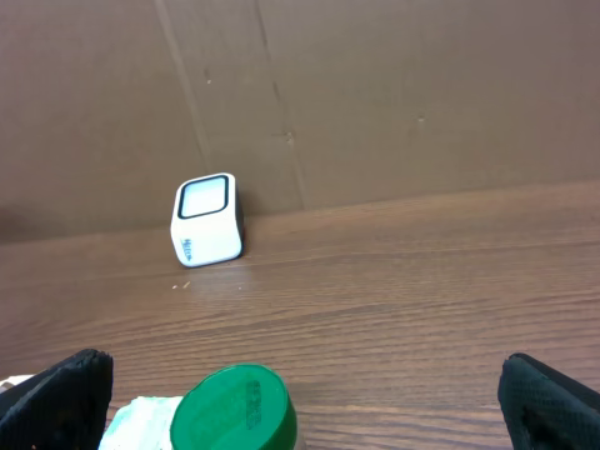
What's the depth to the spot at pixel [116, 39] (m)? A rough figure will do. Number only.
0.60
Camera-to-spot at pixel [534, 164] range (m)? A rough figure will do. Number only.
0.55
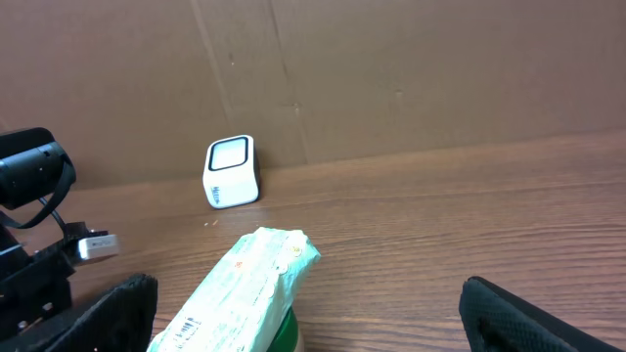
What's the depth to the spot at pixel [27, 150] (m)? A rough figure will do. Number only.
0.30
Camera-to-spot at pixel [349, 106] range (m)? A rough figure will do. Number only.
0.59
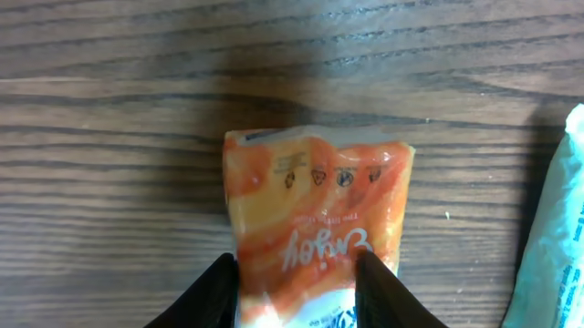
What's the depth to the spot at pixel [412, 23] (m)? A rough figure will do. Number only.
0.09
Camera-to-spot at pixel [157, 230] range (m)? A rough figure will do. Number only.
0.11
